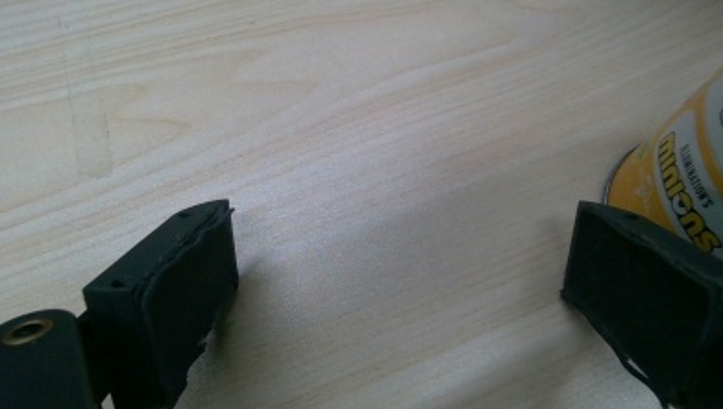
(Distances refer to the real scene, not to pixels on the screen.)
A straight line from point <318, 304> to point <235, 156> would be 5.4 centimetres long.
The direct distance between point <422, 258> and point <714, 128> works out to 6.8 centimetres.
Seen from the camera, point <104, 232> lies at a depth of 11.2 centimetres.
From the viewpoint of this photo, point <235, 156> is 12.4 centimetres away.
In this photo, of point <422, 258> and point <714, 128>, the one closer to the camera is point <714, 128>.
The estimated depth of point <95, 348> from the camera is 6.1 centimetres.
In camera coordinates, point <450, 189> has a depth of 11.8 centimetres.
